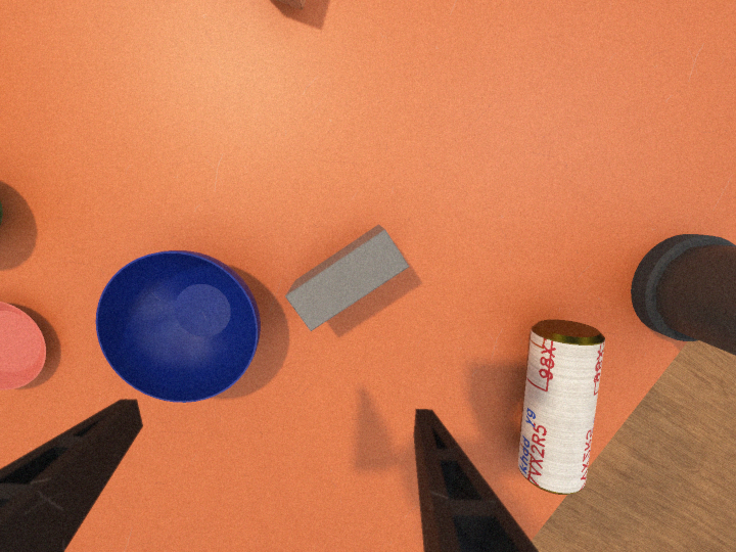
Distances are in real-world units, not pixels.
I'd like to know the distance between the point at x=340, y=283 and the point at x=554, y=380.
Approximately 18.2 cm

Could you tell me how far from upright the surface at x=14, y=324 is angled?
Approximately 90°

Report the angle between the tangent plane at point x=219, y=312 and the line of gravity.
Approximately 90°

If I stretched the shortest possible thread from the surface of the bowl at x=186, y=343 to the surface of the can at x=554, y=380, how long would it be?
Approximately 21.4 cm

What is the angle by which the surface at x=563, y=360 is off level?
Approximately 31°

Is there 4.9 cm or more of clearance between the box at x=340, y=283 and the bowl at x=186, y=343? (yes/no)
No

